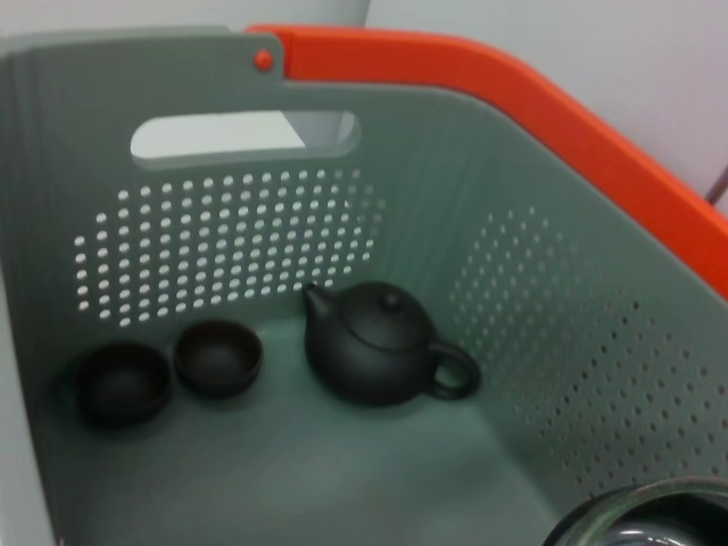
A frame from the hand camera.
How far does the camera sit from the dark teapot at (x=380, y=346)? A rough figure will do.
15 in
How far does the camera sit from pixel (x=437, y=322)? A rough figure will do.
17 in
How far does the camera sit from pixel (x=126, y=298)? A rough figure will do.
14 in
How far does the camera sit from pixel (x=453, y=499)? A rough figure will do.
15 in
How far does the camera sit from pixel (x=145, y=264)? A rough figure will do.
14 in
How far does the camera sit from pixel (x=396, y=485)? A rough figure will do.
15 in
